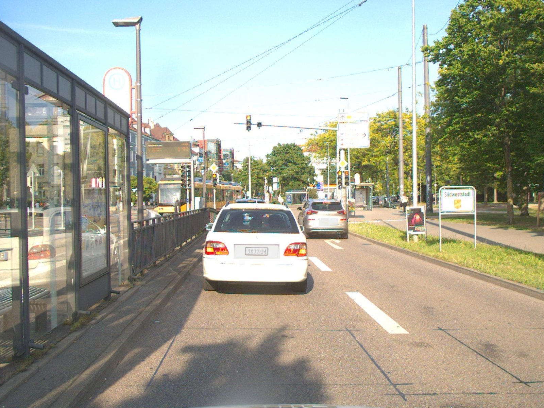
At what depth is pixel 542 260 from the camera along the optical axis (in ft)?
38.8

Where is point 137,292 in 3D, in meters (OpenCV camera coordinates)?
(-2.05, 1.28, 8.30)

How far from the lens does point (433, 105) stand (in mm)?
34177

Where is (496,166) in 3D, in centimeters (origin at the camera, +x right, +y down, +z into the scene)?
(1096, -175, 2695)

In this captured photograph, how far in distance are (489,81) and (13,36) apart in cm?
2425

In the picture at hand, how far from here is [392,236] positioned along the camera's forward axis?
838 inches

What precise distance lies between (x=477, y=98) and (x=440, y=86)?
225 centimetres

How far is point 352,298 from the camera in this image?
340 inches

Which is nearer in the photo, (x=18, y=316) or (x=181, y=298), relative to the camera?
(x=18, y=316)

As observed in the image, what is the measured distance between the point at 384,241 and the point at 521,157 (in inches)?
416

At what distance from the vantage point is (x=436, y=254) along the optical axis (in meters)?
14.5

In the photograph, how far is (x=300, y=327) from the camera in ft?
22.3

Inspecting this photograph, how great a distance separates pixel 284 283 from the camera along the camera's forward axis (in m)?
8.38

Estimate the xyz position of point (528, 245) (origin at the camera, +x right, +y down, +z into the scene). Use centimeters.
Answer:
(730, 112, 1571)

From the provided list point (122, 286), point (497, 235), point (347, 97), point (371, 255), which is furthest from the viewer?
point (347, 97)

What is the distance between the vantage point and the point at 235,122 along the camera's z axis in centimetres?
3114

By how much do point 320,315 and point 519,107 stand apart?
20.4 m

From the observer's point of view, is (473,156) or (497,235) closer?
(497,235)

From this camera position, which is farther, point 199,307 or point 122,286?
point 122,286

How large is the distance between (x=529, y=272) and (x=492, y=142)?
55.6 feet

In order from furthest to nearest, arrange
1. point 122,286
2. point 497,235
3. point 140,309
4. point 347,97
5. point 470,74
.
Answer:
point 347,97, point 470,74, point 497,235, point 122,286, point 140,309

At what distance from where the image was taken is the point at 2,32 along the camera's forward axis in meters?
4.15

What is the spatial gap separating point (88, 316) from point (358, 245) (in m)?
14.3
